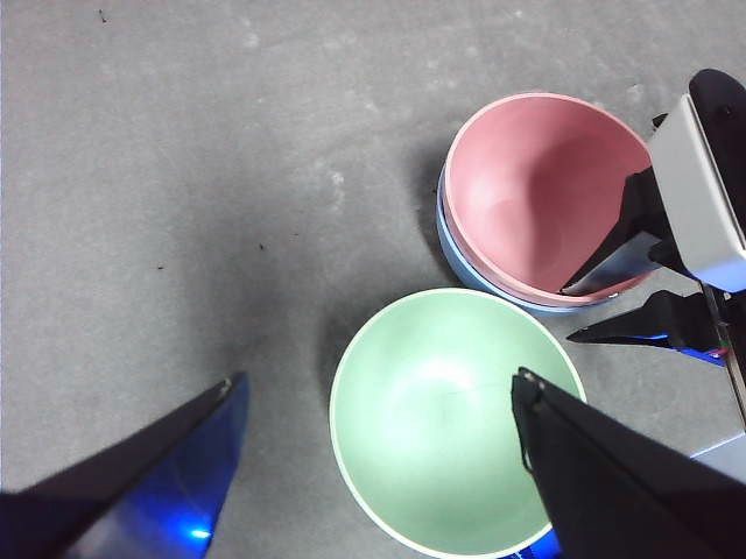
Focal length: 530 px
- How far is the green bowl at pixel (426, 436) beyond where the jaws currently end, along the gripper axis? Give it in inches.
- Roughly 7.3 inches
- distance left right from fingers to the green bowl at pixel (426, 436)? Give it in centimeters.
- Right by 3.0 centimeters
